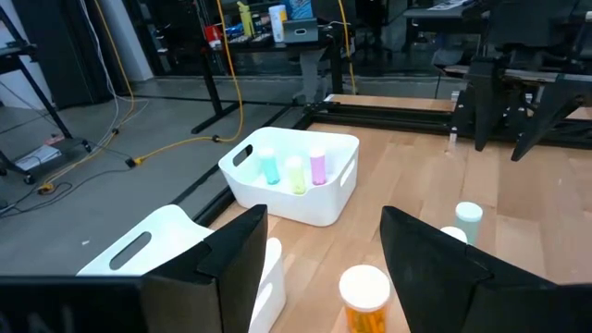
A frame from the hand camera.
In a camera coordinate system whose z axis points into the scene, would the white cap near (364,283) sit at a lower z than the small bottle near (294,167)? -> yes
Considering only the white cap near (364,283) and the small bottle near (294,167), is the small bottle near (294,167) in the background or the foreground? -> the background
